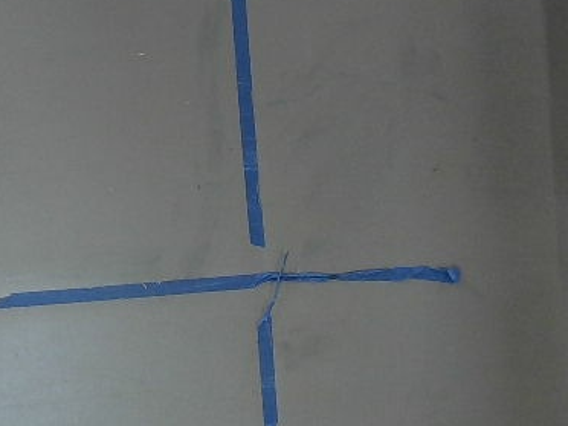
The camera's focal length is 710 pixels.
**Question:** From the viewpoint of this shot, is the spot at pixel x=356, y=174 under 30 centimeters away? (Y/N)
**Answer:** N

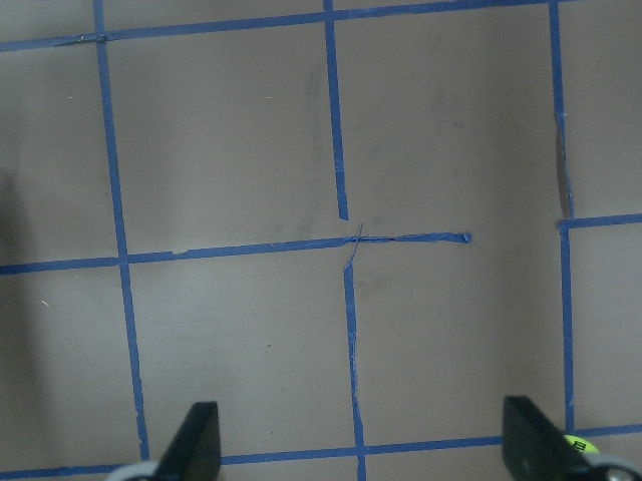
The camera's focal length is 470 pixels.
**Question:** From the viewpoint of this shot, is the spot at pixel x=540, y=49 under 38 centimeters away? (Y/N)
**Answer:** N

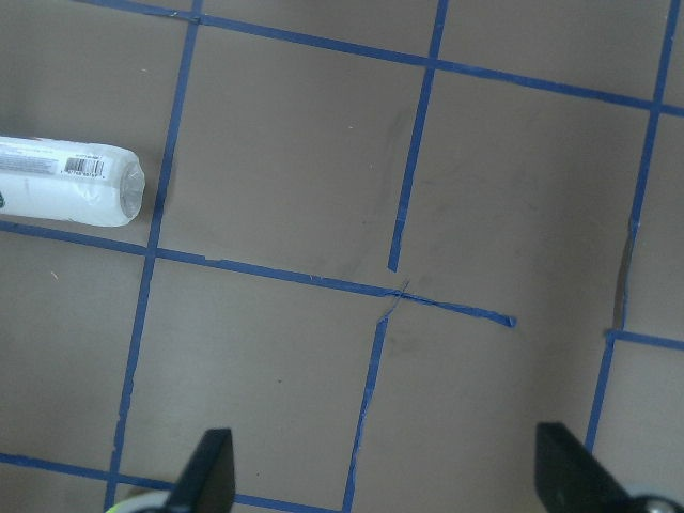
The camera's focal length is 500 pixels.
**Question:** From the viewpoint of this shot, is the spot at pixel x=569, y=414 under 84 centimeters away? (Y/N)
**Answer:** Y

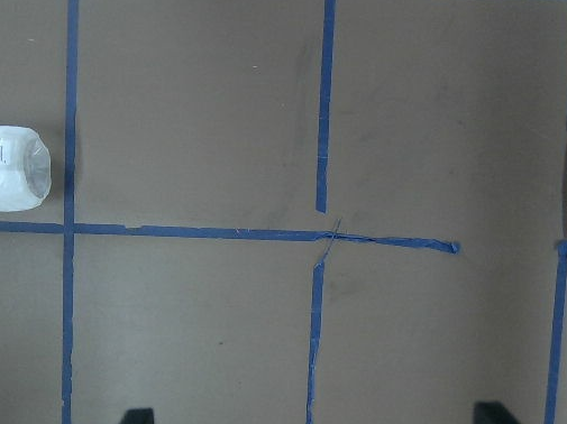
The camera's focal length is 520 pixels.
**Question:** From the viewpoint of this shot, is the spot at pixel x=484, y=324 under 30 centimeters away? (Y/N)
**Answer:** N

